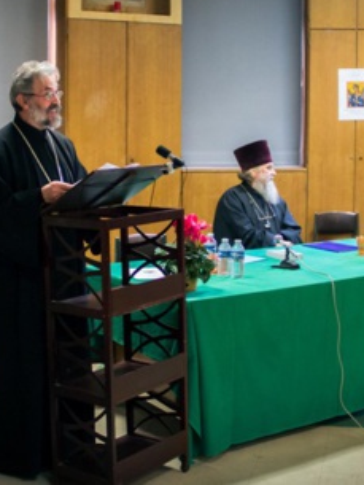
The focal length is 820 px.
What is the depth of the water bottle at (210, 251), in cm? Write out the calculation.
Opposite edges: (208, 234), (216, 267)
True size ≈ 16.6 cm
Size in pixels = sqrt((216 - 208)^2 + (267 - 234)^2) = 34 px
Distance from the camera = focal length * true size / size in pixels = 820 * 16.6 / 34 = 400.4 cm
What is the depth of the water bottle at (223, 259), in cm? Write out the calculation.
Opposite edges: (225, 238), (223, 275)
True size ≈ 18.5 cm
Size in pixels = sqrt((225 - 223)^2 + (275 - 238)^2) = 37 px
Distance from the camera = focal length * true size / size in pixels = 820 * 18.5 / 37 = 410.0 cm
